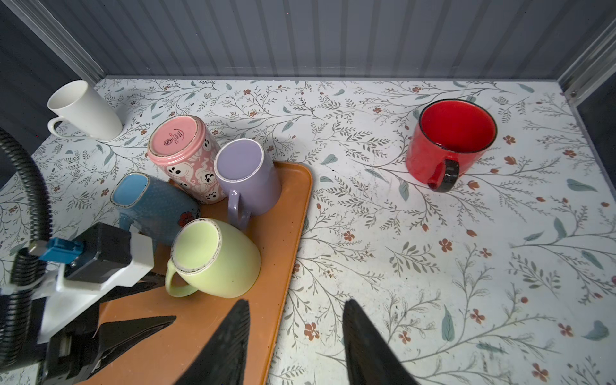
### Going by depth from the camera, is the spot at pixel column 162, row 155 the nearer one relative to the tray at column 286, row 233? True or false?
true

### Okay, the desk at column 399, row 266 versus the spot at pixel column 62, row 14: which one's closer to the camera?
the desk at column 399, row 266

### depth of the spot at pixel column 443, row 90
roughly 422 millimeters

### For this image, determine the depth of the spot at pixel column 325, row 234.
roughly 325 millimeters

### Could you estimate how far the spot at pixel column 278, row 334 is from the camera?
roughly 273 millimeters

